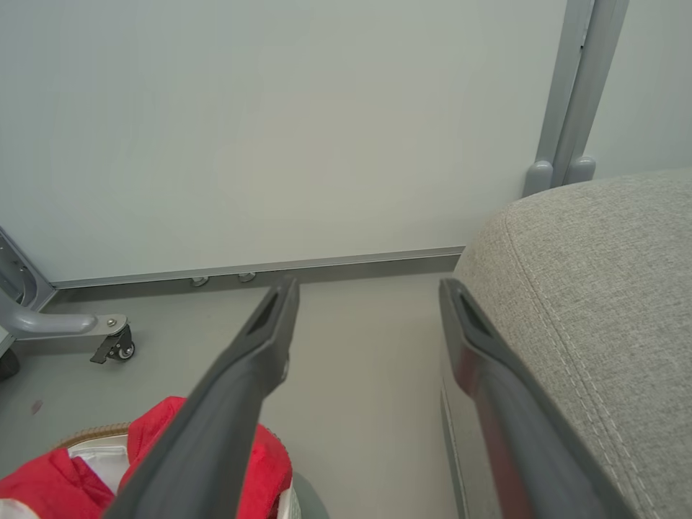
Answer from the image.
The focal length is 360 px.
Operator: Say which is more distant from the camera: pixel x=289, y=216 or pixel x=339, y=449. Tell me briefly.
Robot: Of the pair pixel x=289, y=216 and pixel x=339, y=449, the one farther out is pixel x=289, y=216.
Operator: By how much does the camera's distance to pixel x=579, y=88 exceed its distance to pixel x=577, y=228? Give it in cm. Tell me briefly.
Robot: In this image, pixel x=579, y=88 is behind pixel x=577, y=228 by roughly 22.2 cm.
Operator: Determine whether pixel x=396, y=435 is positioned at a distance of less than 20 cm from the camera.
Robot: no
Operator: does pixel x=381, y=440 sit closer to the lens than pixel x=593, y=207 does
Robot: no
